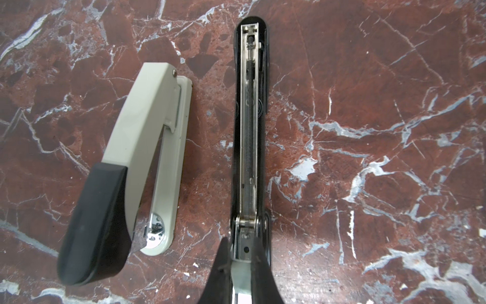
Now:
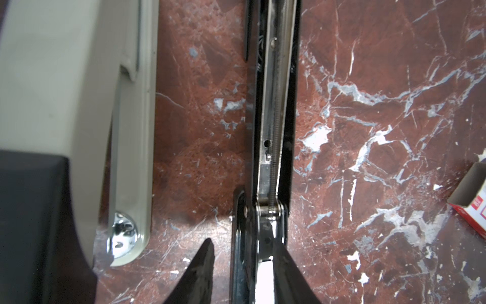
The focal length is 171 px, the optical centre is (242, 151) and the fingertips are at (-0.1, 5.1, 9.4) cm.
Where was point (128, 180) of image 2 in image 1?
[163, 193]
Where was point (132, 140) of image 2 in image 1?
[168, 167]
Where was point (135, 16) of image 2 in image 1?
[177, 99]
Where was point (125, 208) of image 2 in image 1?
[159, 212]
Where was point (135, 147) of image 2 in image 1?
[169, 171]
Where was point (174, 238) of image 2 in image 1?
[188, 243]
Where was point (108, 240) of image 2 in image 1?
[147, 234]
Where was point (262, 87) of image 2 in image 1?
[239, 131]
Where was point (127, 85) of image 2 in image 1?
[169, 135]
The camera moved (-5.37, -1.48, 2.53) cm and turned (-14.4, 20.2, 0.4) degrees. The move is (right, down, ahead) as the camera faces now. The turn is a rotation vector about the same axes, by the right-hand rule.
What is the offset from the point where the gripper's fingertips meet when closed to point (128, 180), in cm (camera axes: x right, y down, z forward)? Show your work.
Same point in image 1: (163, 193)
Lens distortion: small
Corrected for the turn = (163, 193) rotated by (14.4, -20.2, -0.4) degrees = (76, 155)
Disparity in x = 76 - 128 = -52 px
Pixels from centre = 76 - 242 = -166 px
Depth = (focal length * move right - pixels from centre * move ahead) / disparity = (171 * (-5.37) - (-166) * 2.53) / (-52) = (-918.27 - (-419.98)) / (-52) = -498.29 / (-52) = 9.6 cm
Right of the camera = (x - centre x) * depth / focal length = (128 - 242) * 9.6 / 171 = -6.4 cm
Down from the camera = (y - centre y) * depth / focal length = (180 - 151) * 9.6 / 171 = 1.6 cm
Offset = (right, down, depth) - fingertips = (-6.4, 1.6, 9.6) - (-0.1, 5.1, 9.4) = (-6.3, -3.5, 0.2) cm
Between the fingers? no
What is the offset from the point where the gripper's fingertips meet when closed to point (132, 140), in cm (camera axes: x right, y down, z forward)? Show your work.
Same point in image 1: (168, 167)
Lens distortion: small
Corrected for the turn = (168, 167) rotated by (14.4, -20.2, -0.4) degrees = (78, 123)
Disparity in x = 78 - 132 = -54 px
Pixels from centre = 78 - 242 = -164 px
Depth = (focal length * move right - pixels from centre * move ahead) / disparity = (171 * (-5.37) - (-164) * 2.53) / (-54) = (-918.27 - (-414.92)) / (-54) = -503.35 / (-54) = 9.3 cm
Right of the camera = (x - centre x) * depth / focal length = (132 - 242) * 9.3 / 171 = -6.0 cm
Down from the camera = (y - centre y) * depth / focal length = (140 - 151) * 9.3 / 171 = -0.6 cm
Offset = (right, down, depth) - fingertips = (-6.0, -0.6, 9.3) - (-0.1, 5.1, 9.4) = (-5.9, -5.7, -0.1) cm
Between the fingers? no
